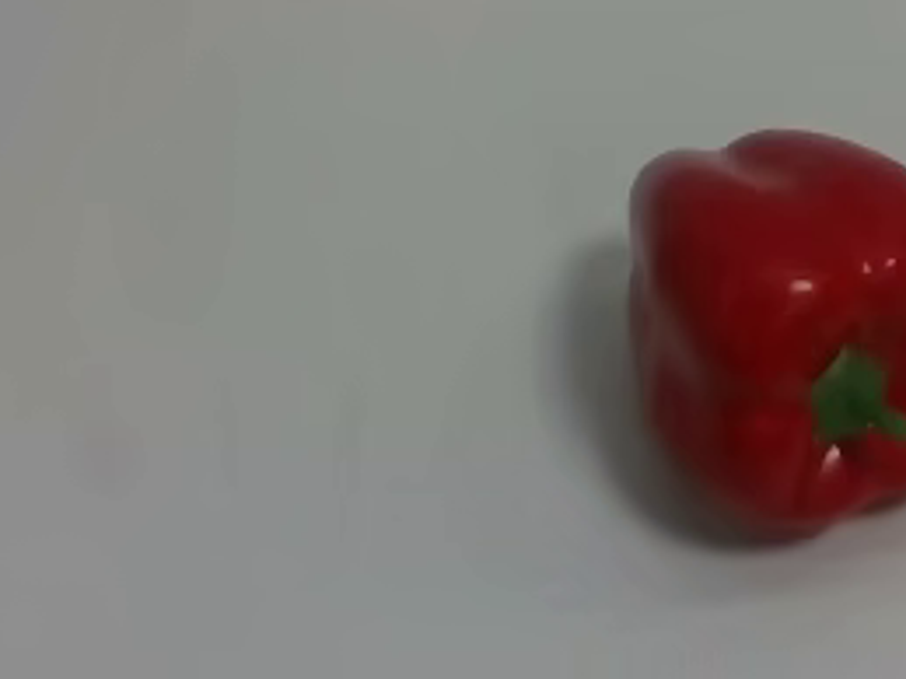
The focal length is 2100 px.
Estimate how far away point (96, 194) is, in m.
0.524
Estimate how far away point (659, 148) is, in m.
0.536
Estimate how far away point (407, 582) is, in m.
0.452
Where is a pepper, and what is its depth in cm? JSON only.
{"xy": [802, 334], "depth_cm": 42.0}
